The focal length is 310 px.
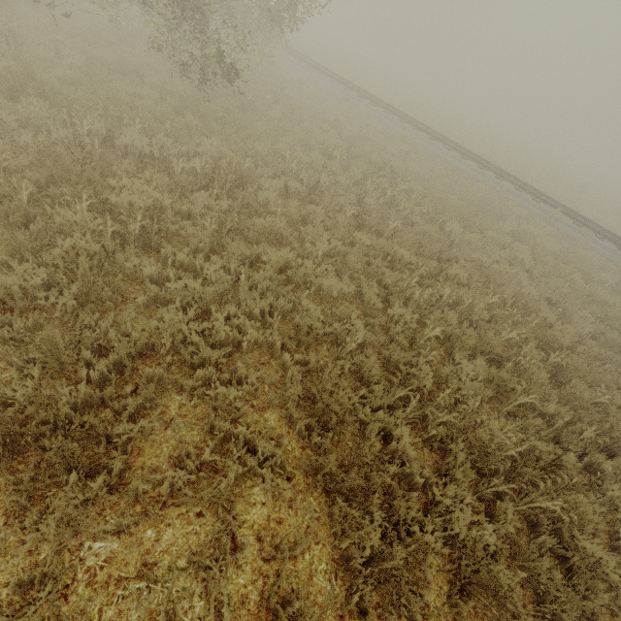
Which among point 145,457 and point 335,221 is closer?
point 145,457

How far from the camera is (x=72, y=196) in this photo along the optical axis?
4801 millimetres

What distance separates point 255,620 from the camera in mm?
2688

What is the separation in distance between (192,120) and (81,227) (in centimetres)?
564

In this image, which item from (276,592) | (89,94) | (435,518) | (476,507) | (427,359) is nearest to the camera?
(276,592)

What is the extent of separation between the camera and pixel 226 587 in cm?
277

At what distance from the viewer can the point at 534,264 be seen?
10148 millimetres

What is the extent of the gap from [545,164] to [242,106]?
113ft

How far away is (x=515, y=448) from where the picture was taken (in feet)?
14.0

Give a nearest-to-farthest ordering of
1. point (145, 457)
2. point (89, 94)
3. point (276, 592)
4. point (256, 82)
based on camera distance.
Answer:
point (276, 592) → point (145, 457) → point (89, 94) → point (256, 82)

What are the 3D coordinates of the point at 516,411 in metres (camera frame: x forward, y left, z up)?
(5.28, -3.50, -1.72)

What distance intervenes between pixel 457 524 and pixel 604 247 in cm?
1706

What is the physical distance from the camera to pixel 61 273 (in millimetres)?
3838

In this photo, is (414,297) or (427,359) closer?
(427,359)

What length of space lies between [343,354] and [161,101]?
369 inches

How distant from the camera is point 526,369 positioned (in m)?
5.79

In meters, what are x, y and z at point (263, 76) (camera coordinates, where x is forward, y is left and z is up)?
(15.47, 2.34, 11.67)

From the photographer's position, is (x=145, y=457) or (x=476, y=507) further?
(x=476, y=507)

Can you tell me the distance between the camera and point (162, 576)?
268 centimetres

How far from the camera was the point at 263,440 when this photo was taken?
3404 millimetres

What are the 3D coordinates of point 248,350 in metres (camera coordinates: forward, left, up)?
(4.44, 0.88, -0.58)

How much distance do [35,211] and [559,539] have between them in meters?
8.28
